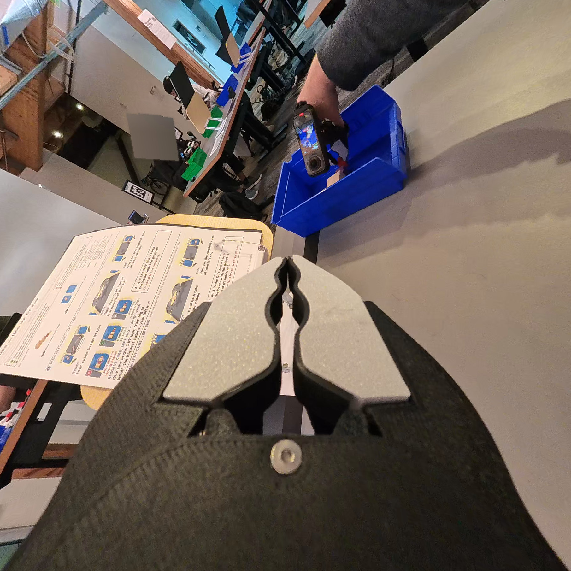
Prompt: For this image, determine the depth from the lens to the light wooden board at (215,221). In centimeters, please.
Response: 48.0 cm

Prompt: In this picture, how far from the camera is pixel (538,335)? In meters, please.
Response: 0.267 m

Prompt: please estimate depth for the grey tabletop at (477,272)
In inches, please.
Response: 13.1 in

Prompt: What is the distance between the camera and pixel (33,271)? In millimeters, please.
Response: 3450 mm

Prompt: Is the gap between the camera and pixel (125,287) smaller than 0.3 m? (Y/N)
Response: N

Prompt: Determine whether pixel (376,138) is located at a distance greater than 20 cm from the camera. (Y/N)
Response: Y

